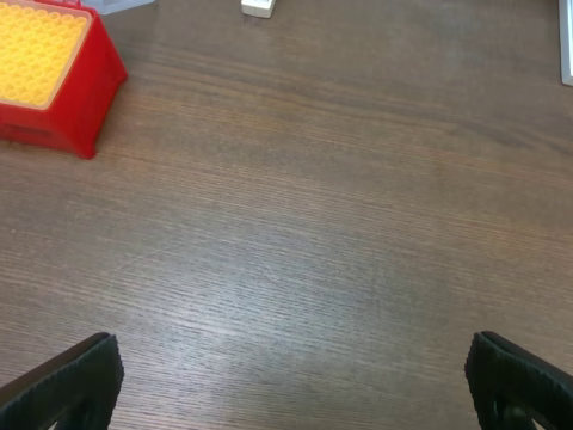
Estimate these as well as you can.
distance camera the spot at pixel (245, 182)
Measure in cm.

28.7 cm or so.

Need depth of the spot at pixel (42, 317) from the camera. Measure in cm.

Depth: 25.0 cm.

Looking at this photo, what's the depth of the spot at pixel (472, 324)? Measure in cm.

The depth is 25.5 cm.

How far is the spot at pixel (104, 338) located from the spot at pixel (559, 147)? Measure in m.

Roughly 0.346 m in a straight line.

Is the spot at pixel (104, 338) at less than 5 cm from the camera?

no

